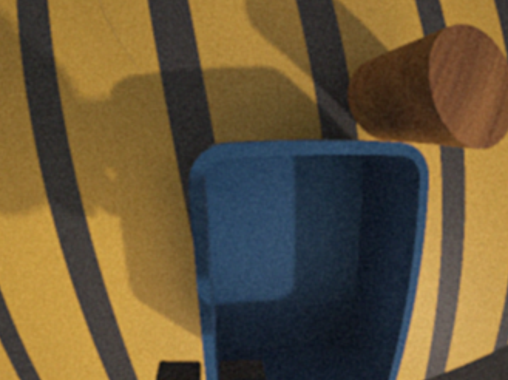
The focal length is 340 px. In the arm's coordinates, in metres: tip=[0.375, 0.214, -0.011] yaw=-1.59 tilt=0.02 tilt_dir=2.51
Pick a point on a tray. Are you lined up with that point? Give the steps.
Tray: pixel (309, 264)
Going straight down, the gripper lands at: (210, 345)
Gap right in the image ≈ 0.040 m
Gap up in the image ≈ 0.010 m
Image right, in the arm's axes = (cos(yaw), sin(yaw)) = (cos(-1.59), sin(-1.59)) = (-0.019, -1.000)
Image up, in the arm's axes = (-sin(yaw), cos(yaw)) = (1.000, -0.019)
Move = gap right · image right + gap up · image up = 0.040 · (-0.019, -1.000) + 0.010 · (1.000, -0.019) = (0.009, -0.040) m
Target = tip + move = (0.375, 0.214) + (0.009, -0.040) = (0.384, 0.174) m
Distance to move = √(0.009² + (-0.040)²) = 0.041 m
Lined up (within 0.02 m)? 0.041 ≥ 0.02, so no
